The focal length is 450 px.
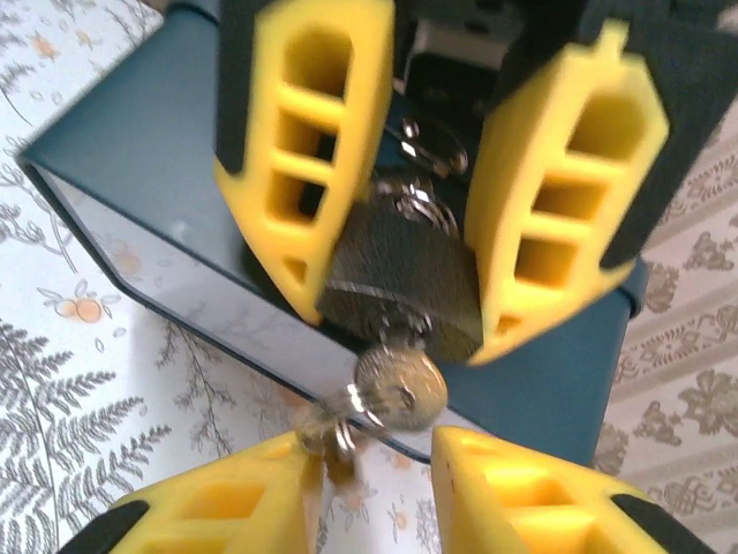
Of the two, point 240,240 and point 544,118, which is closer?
point 544,118

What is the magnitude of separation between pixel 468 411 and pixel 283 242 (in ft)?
0.216

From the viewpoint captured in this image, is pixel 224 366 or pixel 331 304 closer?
pixel 331 304

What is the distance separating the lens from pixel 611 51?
0.061 meters

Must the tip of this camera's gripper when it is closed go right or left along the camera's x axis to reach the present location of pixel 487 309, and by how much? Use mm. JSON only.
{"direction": "right", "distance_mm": 20}

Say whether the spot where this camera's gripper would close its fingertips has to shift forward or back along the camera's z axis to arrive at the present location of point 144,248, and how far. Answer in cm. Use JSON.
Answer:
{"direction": "forward", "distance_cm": 2.4}

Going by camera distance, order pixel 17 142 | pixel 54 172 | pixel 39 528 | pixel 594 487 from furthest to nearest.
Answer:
pixel 17 142
pixel 39 528
pixel 54 172
pixel 594 487

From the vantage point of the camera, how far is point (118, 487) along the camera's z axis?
0.635 ft

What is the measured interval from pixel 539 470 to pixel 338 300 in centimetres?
4.3

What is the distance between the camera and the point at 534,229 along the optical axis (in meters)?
0.076

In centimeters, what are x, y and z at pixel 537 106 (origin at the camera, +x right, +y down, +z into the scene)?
(2.5, -2.6, 6.8)

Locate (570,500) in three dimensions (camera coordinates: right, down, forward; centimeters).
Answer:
(2.8, 3.2, 6.3)

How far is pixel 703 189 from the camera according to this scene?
1.642 ft

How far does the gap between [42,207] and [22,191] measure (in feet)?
0.039

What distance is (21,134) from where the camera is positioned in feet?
0.821

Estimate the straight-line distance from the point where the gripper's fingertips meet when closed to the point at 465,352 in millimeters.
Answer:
28

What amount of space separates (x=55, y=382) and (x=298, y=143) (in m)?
0.189

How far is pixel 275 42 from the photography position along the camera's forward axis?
0.218ft

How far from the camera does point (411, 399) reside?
74 millimetres

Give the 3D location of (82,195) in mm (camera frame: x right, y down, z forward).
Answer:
(-68, -19, 104)

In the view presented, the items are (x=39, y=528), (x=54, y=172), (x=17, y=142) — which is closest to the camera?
(x=54, y=172)

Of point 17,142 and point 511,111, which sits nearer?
point 511,111

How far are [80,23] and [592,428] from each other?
1.371 feet

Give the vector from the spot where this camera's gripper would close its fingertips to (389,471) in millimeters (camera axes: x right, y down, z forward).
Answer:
(10, 98, 215)

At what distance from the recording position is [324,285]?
0.081 metres

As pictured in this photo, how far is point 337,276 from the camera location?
0.258ft
